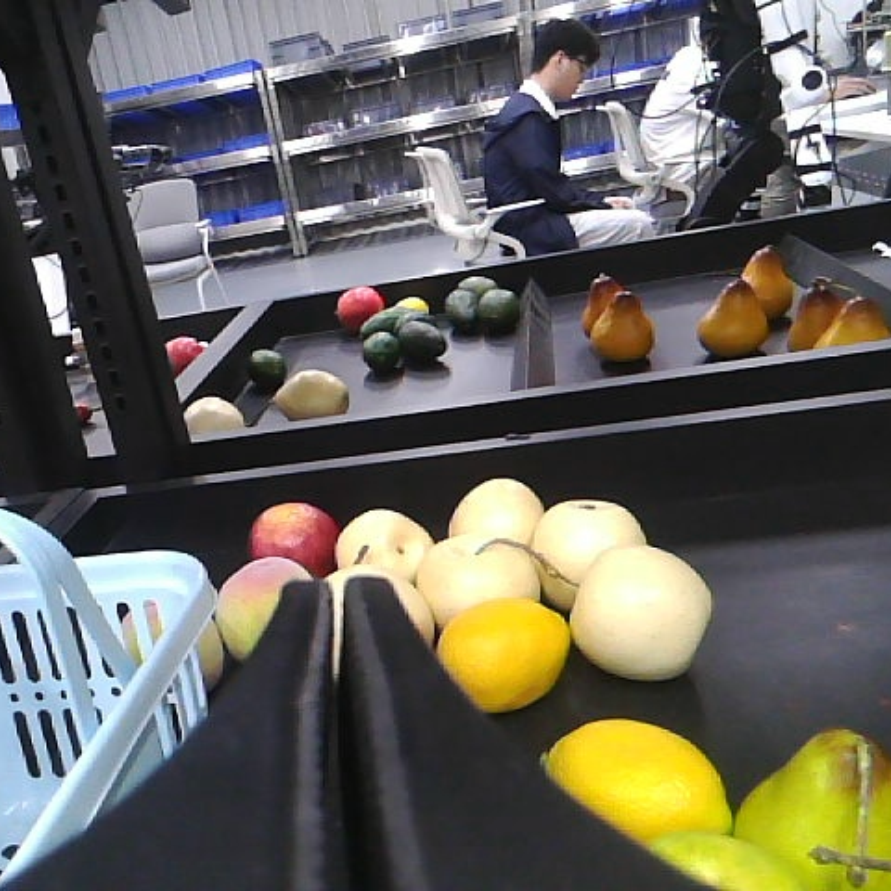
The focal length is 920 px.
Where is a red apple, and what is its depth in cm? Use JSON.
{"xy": [361, 301], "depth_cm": 152.8}
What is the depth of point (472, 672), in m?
0.549
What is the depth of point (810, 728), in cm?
50.5
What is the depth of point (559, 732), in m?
0.540
